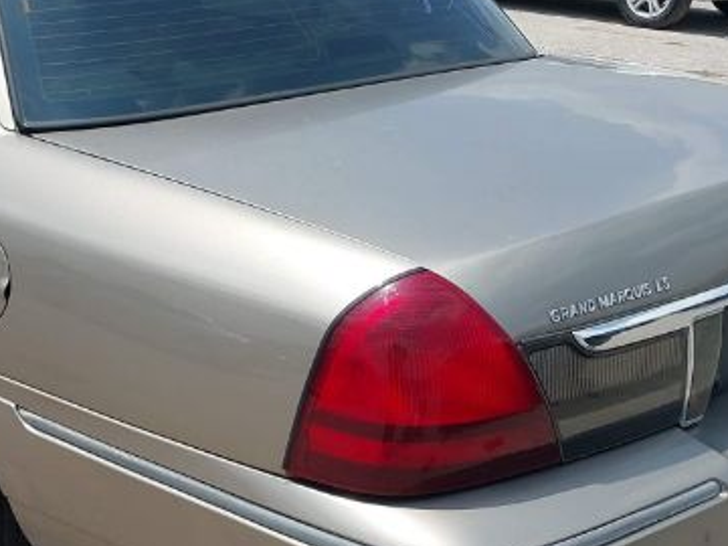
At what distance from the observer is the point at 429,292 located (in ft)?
7.32

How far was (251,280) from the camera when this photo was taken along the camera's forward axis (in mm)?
2304

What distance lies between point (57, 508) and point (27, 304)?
0.39 meters

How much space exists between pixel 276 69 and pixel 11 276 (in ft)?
2.81

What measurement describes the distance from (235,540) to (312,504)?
17cm

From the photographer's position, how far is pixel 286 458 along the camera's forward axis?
7.47ft

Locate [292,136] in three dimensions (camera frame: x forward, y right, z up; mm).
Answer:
(2783, -140, 265)

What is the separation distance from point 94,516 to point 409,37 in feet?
4.99

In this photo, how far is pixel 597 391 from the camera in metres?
2.40

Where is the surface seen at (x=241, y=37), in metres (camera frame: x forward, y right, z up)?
(3.16, -0.27, 0.52)

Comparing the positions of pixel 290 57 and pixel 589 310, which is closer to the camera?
pixel 589 310

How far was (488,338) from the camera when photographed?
7.39 ft

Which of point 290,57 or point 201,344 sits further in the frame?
point 290,57

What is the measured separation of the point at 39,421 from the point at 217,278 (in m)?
0.51

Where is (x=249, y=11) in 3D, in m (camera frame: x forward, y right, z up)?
(3.24, -0.26, 0.59)

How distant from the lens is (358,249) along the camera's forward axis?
2283mm

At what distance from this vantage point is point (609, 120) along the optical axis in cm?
304

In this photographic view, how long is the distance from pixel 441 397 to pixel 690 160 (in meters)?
0.84

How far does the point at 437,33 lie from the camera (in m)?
3.60

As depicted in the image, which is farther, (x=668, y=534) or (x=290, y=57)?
(x=290, y=57)

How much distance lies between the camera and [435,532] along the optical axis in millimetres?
2205
